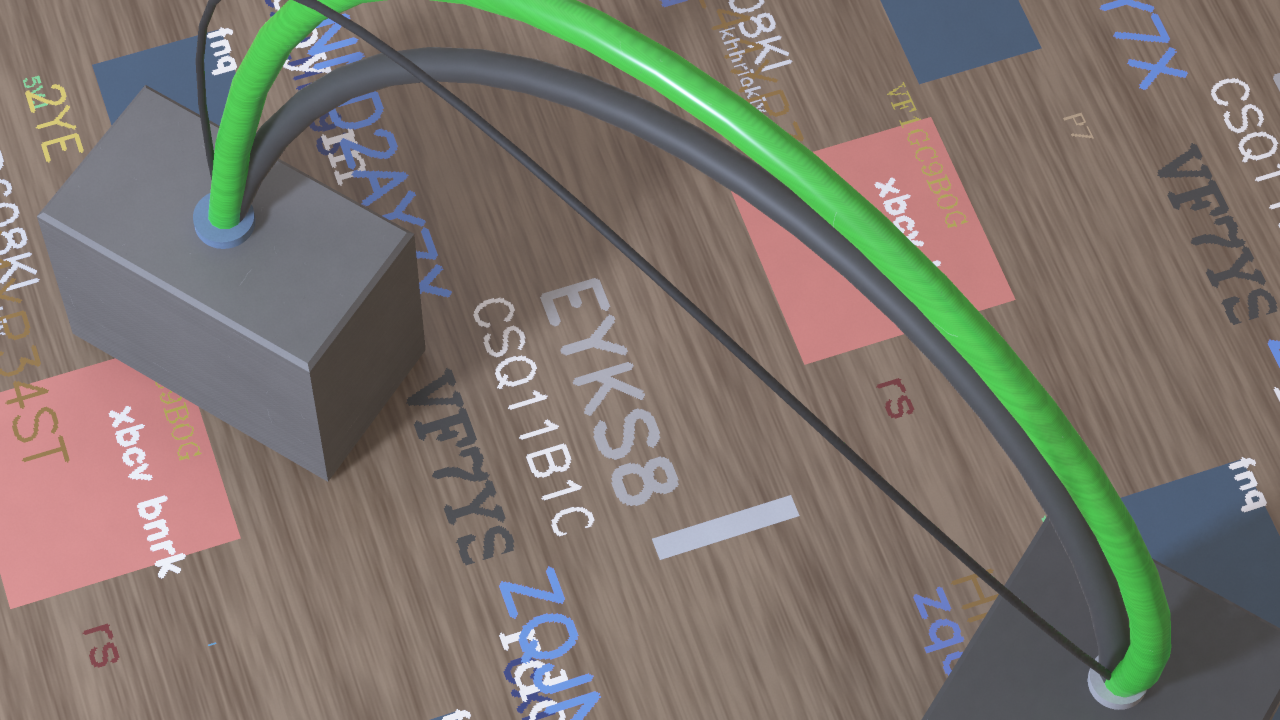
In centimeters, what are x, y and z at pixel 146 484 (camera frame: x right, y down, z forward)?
(-19.7, 5.0, 126.0)

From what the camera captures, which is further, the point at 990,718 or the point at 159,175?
the point at 159,175

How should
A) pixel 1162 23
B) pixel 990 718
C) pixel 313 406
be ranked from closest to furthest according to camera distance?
1. pixel 990 718
2. pixel 313 406
3. pixel 1162 23

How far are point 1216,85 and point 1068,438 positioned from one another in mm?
414

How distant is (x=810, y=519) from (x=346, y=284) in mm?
212

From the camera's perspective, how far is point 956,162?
1.336 metres

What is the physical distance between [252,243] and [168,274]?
34mm

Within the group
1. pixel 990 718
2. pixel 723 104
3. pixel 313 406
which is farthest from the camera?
pixel 313 406

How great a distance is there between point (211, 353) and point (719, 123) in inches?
12.41

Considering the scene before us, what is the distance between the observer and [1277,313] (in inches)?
51.33

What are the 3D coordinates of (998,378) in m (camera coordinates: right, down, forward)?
(0.111, 0.006, 0.977)

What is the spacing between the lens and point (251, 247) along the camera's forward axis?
119.8cm

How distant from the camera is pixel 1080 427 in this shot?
1278 mm

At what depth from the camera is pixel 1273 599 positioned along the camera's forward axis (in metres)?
1.244

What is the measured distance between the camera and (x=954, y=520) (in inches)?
49.52

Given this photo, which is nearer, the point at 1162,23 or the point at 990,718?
the point at 990,718

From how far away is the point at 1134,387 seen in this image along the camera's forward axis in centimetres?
128.7

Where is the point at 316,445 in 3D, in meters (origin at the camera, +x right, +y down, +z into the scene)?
(-0.127, 0.033, 1.234)

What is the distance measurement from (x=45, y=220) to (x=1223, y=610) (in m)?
0.465

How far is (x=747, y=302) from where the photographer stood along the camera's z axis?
1.303 metres

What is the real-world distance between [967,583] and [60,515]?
1.184ft

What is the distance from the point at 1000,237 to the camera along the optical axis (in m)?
1.319
